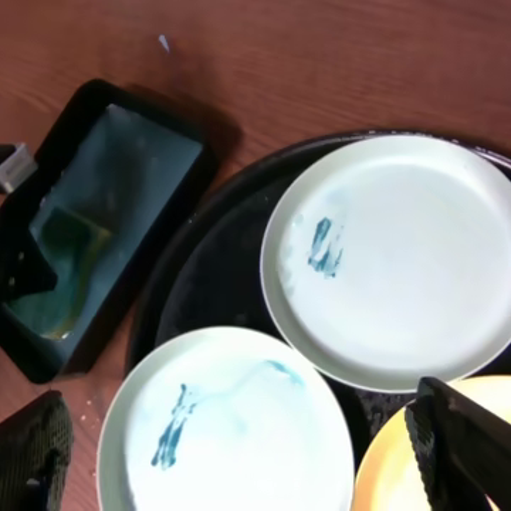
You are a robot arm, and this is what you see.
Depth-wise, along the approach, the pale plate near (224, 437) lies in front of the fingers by 188 mm.
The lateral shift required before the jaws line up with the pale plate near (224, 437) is 4 mm left.
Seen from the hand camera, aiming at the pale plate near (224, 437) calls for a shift down.
